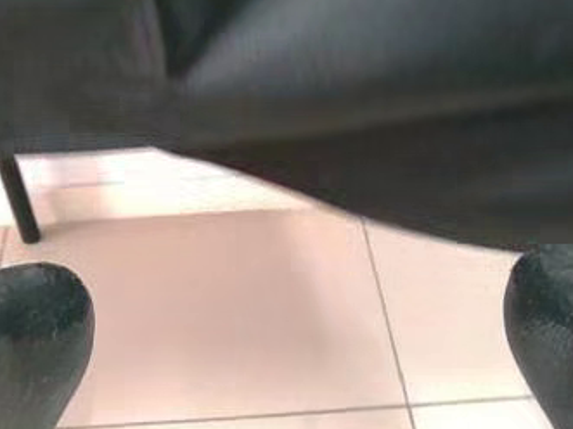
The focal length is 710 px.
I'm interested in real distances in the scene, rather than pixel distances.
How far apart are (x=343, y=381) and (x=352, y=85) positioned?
75.5cm

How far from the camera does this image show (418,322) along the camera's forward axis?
0.914 meters

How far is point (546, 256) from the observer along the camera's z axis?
9.8cm

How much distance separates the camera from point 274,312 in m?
0.922

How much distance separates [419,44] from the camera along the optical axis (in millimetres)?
127

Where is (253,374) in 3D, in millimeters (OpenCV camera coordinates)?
(-40, 197, 853)

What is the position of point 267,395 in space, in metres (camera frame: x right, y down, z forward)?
(-0.023, 0.217, 0.832)

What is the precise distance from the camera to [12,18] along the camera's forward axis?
0.394 feet

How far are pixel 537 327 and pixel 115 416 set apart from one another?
78.5 cm

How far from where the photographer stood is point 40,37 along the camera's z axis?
0.404 ft

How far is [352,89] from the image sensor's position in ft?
0.429

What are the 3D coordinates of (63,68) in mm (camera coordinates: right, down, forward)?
(-41, -27, 128)

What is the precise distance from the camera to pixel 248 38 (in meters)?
0.127

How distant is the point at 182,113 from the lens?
0.137m
